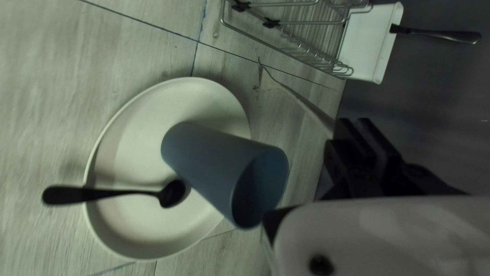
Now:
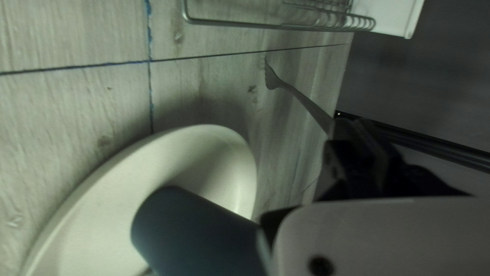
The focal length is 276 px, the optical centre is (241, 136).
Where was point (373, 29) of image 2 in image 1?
[351, 75]
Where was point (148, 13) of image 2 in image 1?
[203, 17]
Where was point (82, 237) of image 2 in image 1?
[138, 125]
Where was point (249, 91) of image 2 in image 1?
[254, 89]
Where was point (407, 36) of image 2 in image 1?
[375, 81]
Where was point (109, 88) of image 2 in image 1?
[175, 46]
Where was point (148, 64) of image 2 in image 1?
[197, 43]
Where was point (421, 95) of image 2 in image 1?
[398, 140]
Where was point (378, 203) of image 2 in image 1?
on the gripper
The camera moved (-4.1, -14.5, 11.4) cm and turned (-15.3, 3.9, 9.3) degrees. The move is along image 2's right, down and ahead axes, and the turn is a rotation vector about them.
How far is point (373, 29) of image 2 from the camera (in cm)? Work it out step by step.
Match in image 1: (351, 75)
Lens distortion: small
With the camera's turn undone = (351, 75) rotated by (15.3, -3.9, -9.3) degrees = (322, -24)
Disparity in y = -24 - 29 = -53 px
Pixels from centre = -24 - 136 = -160 px
Depth = (focal length * move down - pixels from centre * move ahead) / disparity = (276 * (-14.5) - (-160) * 11.4) / (-53) = (-4002 - (-1824)) / (-53) = -2178 / (-53) = 41.1 cm
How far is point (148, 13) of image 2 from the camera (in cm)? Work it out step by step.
Match in image 1: (203, 17)
Lens distortion: small
With the camera's turn undone = (203, 17) rotated by (15.3, -3.9, -9.3) degrees = (146, -75)
Disparity in y = -75 - 13 = -88 px
Pixels from centre = -75 - 136 = -211 px
Depth = (focal length * move down - pixels from centre * move ahead) / disparity = (276 * (-14.5) - (-211) * 11.4) / (-88) = (-4002 - (-2405.4)) / (-88) = -1596.6 / (-88) = 18.1 cm
